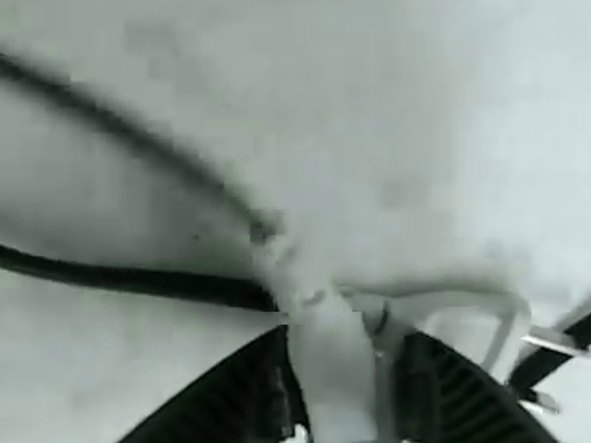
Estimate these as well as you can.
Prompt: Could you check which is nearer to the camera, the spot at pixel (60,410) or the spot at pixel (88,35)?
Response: the spot at pixel (88,35)

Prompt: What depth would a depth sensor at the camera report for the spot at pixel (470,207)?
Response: 13.0 centimeters

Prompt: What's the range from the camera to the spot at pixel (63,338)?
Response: 13.0 centimeters

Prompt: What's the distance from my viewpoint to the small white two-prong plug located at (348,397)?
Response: 11.8 centimeters

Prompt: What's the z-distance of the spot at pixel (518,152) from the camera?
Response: 12.7 centimeters

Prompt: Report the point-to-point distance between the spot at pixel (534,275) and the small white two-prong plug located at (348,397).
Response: 4.6 centimeters

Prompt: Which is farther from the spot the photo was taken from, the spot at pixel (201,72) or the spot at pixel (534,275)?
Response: the spot at pixel (534,275)

